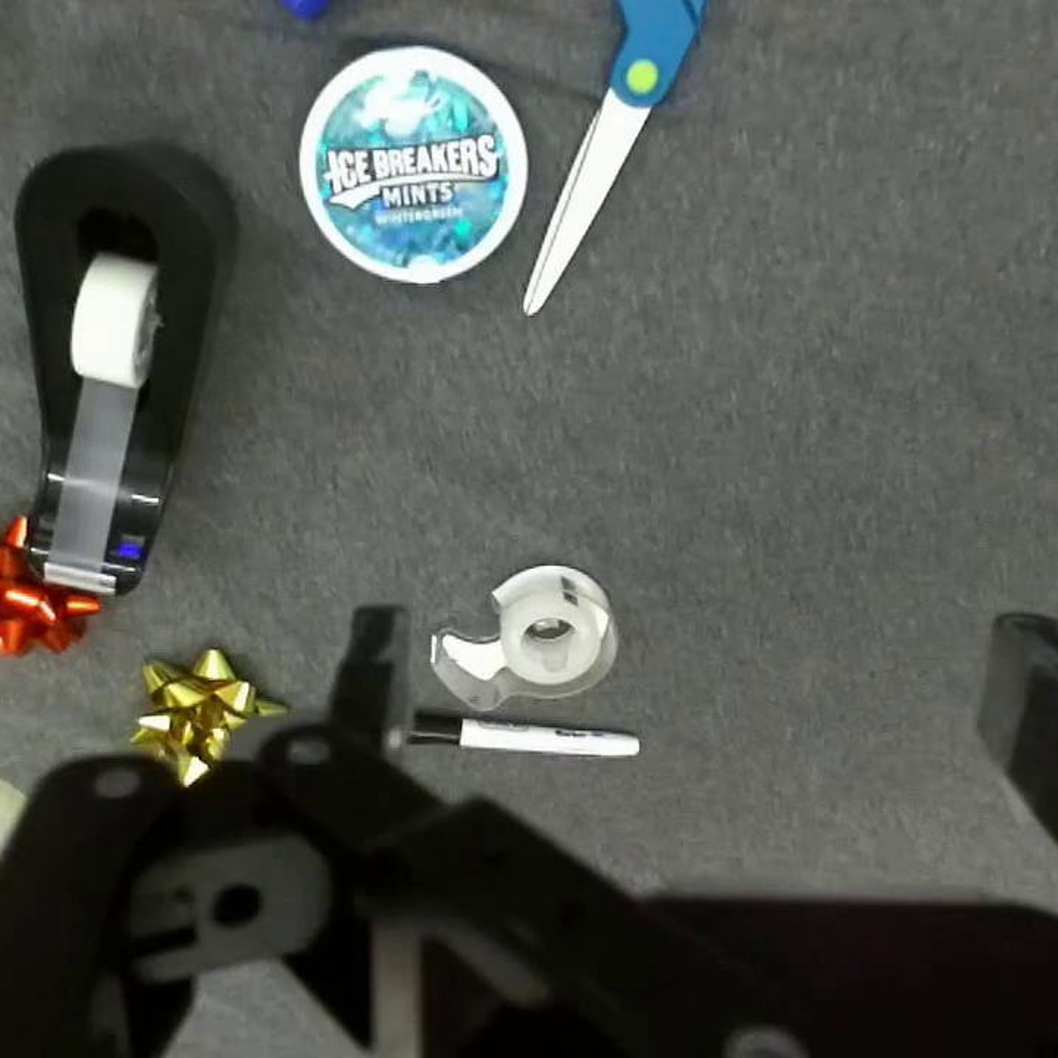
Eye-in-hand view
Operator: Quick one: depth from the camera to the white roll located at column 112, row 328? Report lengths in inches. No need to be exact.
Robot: 14 in.
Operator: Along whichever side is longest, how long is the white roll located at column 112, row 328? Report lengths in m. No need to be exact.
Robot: 0.04 m.
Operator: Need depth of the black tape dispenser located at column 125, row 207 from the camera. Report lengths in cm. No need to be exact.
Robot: 34 cm.
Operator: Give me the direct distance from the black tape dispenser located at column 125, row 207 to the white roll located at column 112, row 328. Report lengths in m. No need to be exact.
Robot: 0.04 m.
